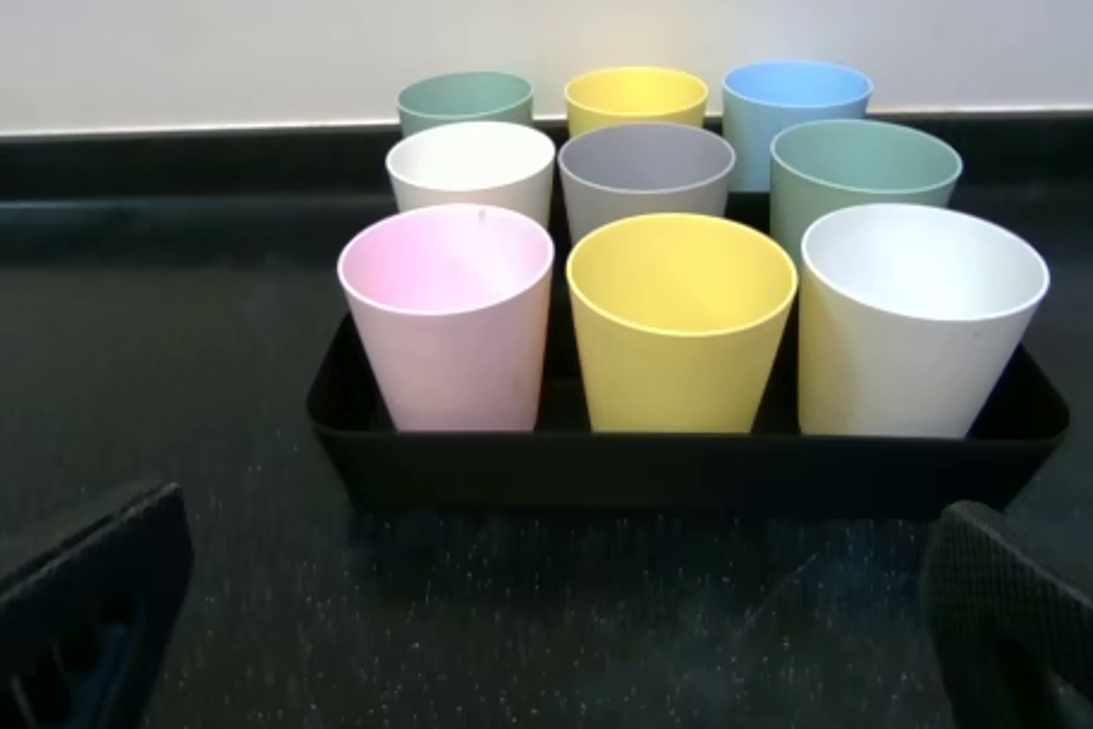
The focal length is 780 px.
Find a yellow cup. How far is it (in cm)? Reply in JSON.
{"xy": [685, 283], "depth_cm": 29.8}
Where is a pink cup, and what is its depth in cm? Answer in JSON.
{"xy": [446, 266], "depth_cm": 30.7}
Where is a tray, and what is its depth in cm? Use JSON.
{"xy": [768, 469], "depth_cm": 26.4}
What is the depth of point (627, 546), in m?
0.28
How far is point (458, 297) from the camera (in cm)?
31.3
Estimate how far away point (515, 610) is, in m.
0.26
